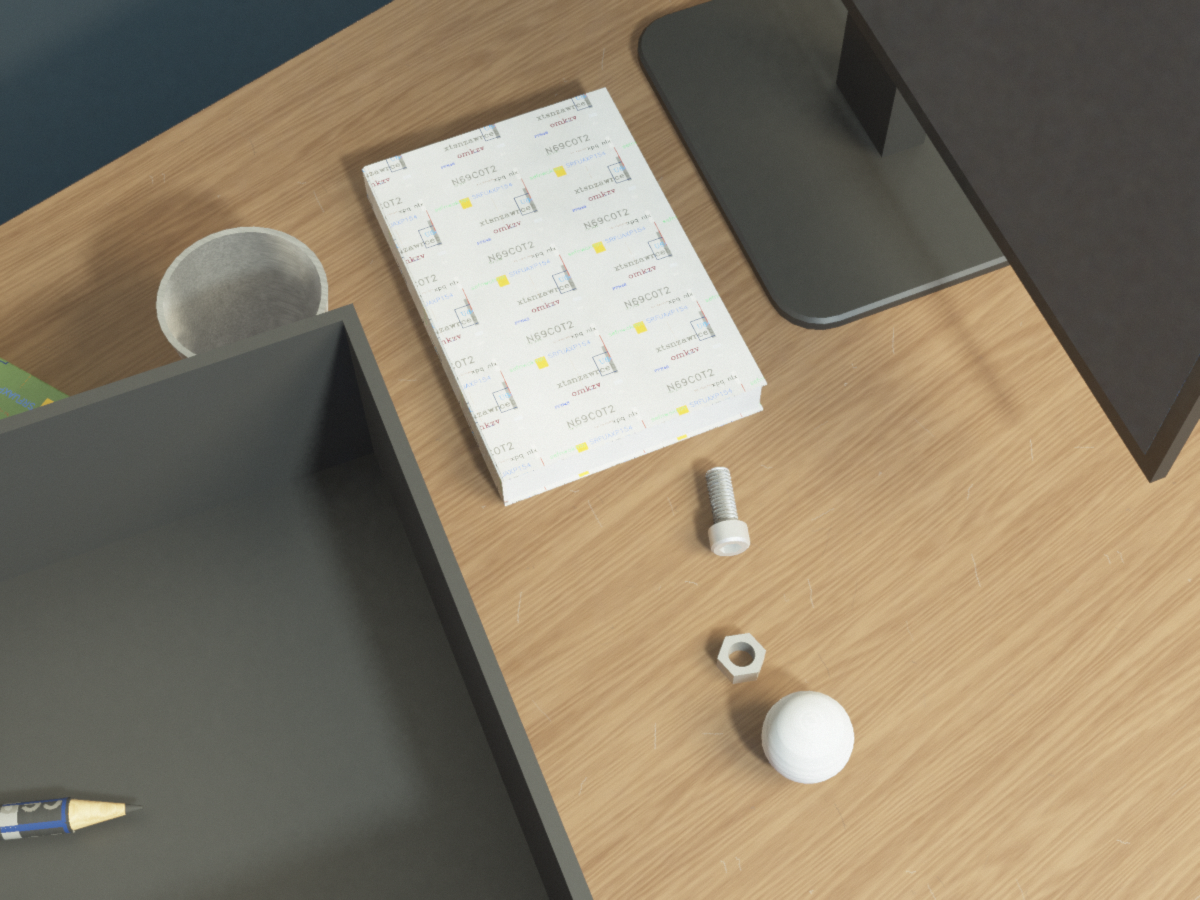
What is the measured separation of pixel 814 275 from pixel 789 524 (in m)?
0.138

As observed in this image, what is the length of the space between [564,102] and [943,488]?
286mm

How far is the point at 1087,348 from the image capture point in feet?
2.535

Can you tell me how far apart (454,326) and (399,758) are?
0.215 metres

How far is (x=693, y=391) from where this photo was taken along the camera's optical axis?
2.803 feet

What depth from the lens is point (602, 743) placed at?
0.795 meters

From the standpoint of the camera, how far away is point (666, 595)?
2.724ft

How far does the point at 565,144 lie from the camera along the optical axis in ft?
3.042

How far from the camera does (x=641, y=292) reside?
34.73 inches

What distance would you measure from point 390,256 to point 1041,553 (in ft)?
1.182

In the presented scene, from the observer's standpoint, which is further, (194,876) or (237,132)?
(237,132)

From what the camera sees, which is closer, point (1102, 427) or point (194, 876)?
point (194, 876)

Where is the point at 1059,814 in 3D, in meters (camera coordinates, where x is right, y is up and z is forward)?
(0.201, -0.159, 0.779)

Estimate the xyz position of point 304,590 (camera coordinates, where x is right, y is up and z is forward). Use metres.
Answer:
(-0.138, -0.065, 0.829)

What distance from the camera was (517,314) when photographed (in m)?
0.876

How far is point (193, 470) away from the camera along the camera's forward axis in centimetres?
81.6

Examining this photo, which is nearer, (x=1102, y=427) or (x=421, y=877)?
(x=421, y=877)
